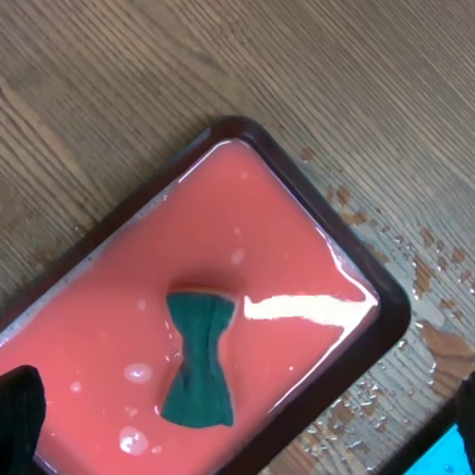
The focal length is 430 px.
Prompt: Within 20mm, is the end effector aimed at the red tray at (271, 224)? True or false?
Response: false

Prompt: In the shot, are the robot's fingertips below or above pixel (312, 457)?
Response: above

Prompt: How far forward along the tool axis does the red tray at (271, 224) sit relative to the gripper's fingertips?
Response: 21.0cm

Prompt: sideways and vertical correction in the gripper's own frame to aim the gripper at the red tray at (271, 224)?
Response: right by 1.4cm / down by 5.4cm

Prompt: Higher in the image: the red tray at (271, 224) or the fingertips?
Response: the red tray at (271, 224)

